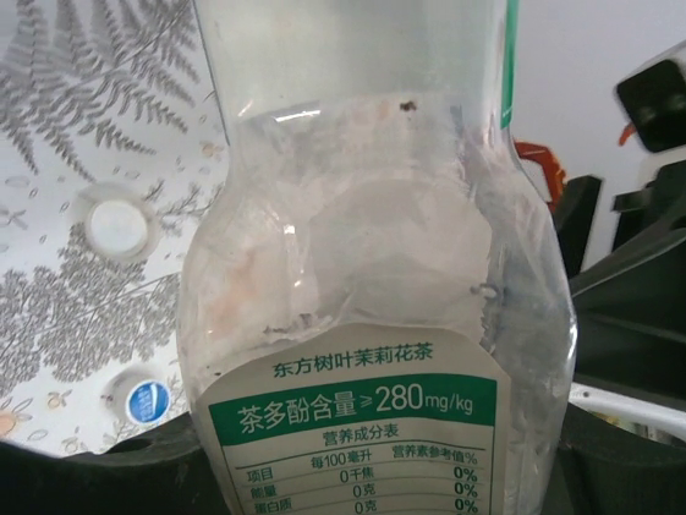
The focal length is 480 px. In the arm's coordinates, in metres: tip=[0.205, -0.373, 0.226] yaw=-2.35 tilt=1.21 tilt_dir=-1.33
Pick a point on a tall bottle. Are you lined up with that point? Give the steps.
Tall bottle: pixel (324, 388)
Going straight down, the gripper lands at: (93, 338)
Error right in the image: about -0.069 m (measured parallel to the ground, though from here the point appears right of the landing spot)
Error up in the image: about 0.000 m
Image right, in the arm's axes = (cos(yaw), sin(yaw)) = (cos(-2.35), sin(-2.35)) = (-0.703, -0.711)
Image up, in the arm's axes = (-sin(yaw), cos(yaw)) = (0.711, -0.703)
Move = error right * image right + error up * image up = -0.069 * (-0.703, -0.711) + 0.000 * (0.711, -0.703) = (0.049, 0.049) m
Goal = tip + move = (0.205, -0.373) + (0.049, 0.049) = (0.254, -0.324) m
Distance to move = sqrt(0.049^2 + 0.049^2) = 0.069 m
Lined up (within 0.02 m)? 0.069 >= 0.02, so no
